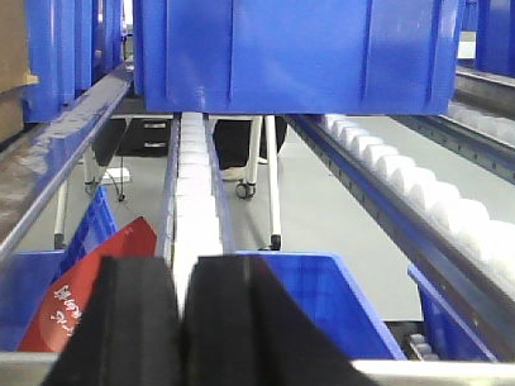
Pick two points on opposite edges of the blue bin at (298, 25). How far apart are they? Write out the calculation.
Actual span ≈ 32.4 cm
Opposite edges: (134, 25), (461, 25)
Span in the image = 461 - 134 = 327 px
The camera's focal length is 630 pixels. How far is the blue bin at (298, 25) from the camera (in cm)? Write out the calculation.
Depth = focal length × actual span / span in the image = 630 × 32.4 / 327 = 62.4 cm
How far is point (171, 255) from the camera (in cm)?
27.7
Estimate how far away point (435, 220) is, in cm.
35.9
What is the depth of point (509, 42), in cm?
90.0
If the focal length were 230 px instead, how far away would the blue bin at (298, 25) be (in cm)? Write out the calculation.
Depth = focal length × actual span / span in the image = 230 × 32.4 / 327 = 22.8 cm
